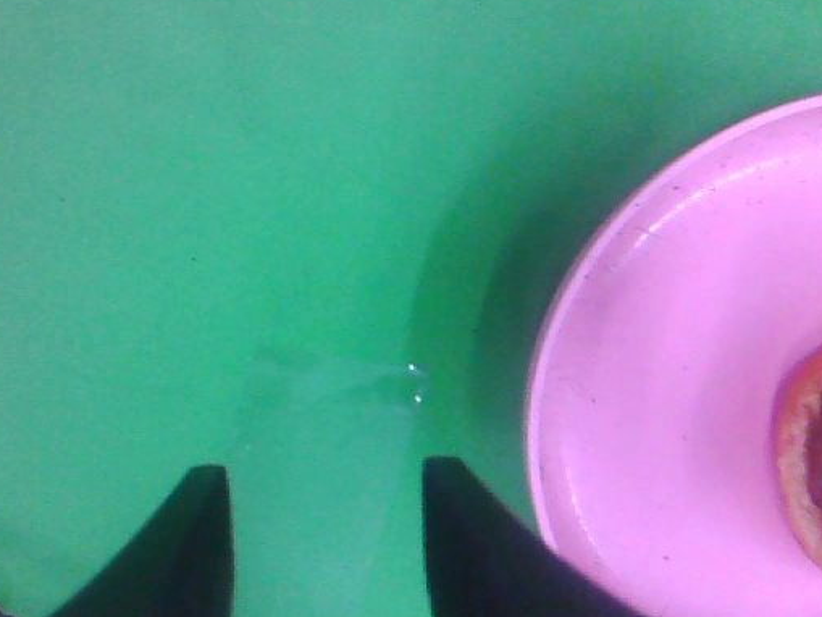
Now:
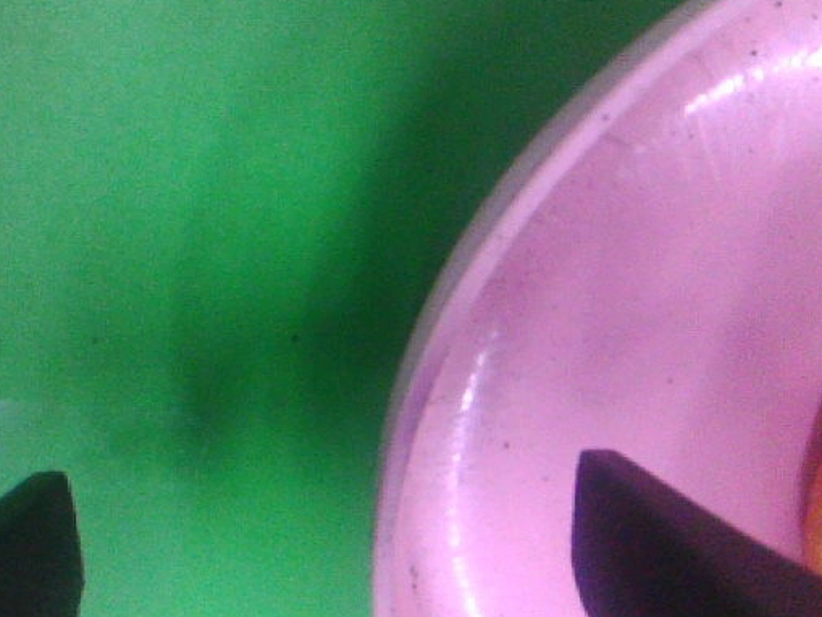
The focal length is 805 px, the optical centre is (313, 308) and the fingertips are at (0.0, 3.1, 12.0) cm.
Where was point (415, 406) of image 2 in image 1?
[543, 366]
